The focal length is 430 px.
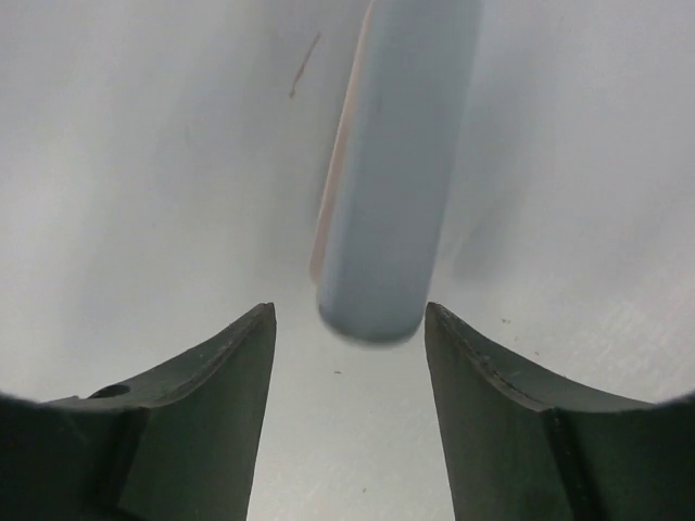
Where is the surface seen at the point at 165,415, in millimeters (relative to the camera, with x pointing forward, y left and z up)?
(62, 27, -22)

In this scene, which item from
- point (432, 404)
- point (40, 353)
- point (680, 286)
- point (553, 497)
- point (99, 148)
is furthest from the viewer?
point (40, 353)

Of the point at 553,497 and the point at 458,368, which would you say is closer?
the point at 553,497

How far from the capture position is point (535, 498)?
0.215 feet

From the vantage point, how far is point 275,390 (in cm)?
19.5

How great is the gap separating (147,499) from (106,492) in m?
0.011

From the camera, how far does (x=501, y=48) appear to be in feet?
0.479

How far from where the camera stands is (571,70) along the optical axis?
141mm

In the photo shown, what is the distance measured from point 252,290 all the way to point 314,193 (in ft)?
0.172

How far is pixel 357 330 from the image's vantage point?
6.86 inches

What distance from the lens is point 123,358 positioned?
0.716ft

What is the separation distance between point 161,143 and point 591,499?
19.8 cm

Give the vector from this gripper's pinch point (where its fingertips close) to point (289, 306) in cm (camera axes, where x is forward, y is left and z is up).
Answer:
(3.6, 2.6, -0.2)

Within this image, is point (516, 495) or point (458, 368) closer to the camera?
point (516, 495)

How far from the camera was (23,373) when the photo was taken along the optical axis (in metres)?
0.242

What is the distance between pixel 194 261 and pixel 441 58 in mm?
134

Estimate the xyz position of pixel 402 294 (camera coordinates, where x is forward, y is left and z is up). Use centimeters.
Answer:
(16.5, -1.9, -1.2)

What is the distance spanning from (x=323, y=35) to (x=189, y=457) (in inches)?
5.98

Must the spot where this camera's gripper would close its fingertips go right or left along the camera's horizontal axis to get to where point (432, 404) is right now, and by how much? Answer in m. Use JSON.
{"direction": "right", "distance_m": 0.034}

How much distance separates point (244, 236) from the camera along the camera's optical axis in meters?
0.185

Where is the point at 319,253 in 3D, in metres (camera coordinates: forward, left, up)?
(0.177, 0.014, 0.004)

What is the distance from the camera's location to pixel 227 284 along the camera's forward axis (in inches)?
7.58

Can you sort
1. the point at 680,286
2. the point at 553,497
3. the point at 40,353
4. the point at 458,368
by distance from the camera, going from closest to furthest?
the point at 553,497
the point at 458,368
the point at 680,286
the point at 40,353

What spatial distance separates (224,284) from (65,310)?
3.98 inches

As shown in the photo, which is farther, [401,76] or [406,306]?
[406,306]

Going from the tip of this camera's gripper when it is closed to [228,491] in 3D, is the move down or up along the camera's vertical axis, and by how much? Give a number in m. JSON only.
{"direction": "down", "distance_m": 0.033}

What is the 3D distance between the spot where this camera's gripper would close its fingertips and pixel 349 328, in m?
0.027
